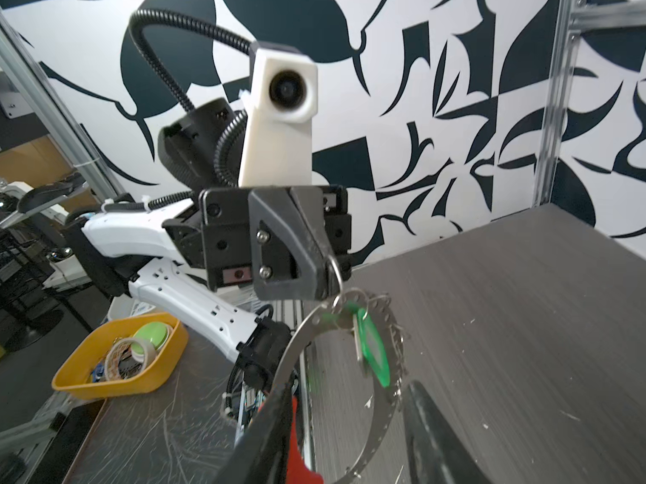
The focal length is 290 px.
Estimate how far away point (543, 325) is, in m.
0.517
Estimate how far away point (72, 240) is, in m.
0.389
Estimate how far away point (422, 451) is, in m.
0.067
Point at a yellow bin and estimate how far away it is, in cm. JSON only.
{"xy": [71, 380], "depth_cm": 60.7}
